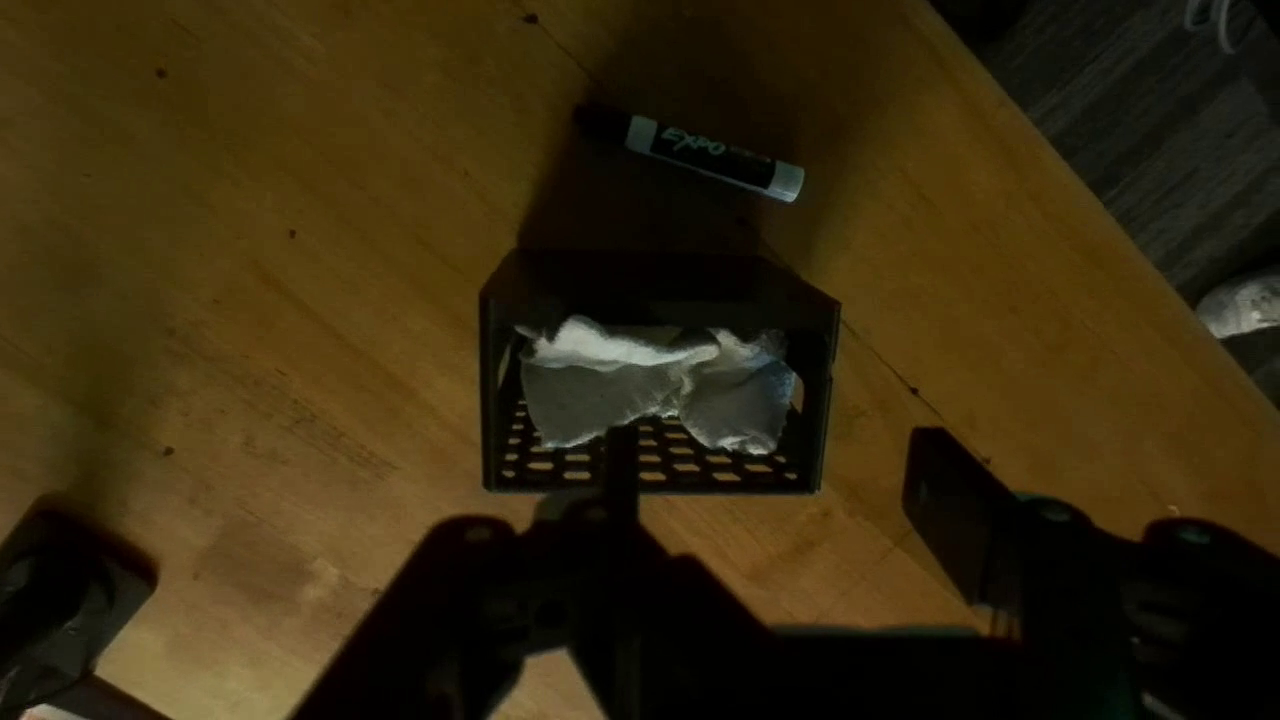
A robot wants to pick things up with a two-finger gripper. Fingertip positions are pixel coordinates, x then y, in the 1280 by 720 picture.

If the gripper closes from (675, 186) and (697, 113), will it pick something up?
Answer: Yes

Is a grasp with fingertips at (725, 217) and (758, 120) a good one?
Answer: Yes

